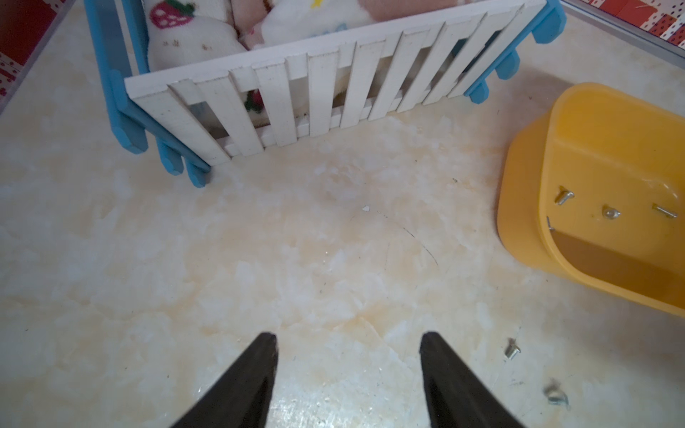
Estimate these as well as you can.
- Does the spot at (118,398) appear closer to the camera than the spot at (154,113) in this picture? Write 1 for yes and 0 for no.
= 0
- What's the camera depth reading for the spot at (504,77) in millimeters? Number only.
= 224
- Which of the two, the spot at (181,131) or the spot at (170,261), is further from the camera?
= spot at (170,261)
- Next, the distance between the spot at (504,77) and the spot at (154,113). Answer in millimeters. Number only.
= 279
